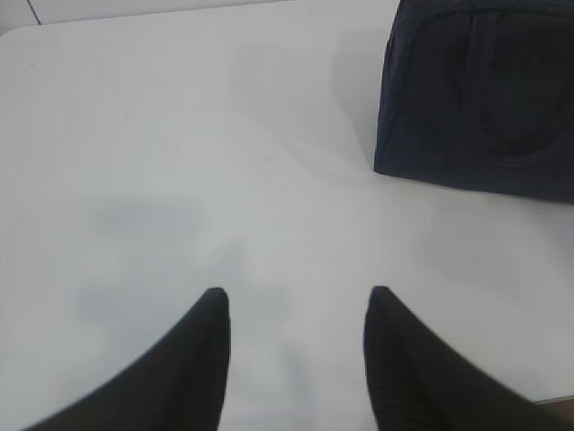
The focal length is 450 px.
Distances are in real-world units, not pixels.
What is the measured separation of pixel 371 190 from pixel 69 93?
0.335 m

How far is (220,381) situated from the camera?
10.8cm

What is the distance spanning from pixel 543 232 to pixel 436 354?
0.326 metres

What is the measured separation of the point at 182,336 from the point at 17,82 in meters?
0.514

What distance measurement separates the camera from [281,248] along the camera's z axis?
1.181ft

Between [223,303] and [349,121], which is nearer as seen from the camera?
[223,303]

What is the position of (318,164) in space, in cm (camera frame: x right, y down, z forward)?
(2.9, -4.6, 40.8)

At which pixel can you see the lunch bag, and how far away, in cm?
(480, 98), 29.1 cm

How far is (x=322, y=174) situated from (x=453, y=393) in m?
0.335

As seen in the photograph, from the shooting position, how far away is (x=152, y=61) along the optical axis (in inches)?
19.84

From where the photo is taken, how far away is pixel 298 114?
447 millimetres

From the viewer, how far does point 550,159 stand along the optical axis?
317 mm

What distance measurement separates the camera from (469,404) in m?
0.069

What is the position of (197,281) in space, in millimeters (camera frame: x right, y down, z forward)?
(-68, 51, 346)

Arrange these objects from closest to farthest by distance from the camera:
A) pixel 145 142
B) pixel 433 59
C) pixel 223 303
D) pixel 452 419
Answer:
pixel 452 419
pixel 223 303
pixel 433 59
pixel 145 142

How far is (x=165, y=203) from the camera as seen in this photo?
390 millimetres

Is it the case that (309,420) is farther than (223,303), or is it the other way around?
(309,420)

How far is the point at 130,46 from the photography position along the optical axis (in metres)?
0.523
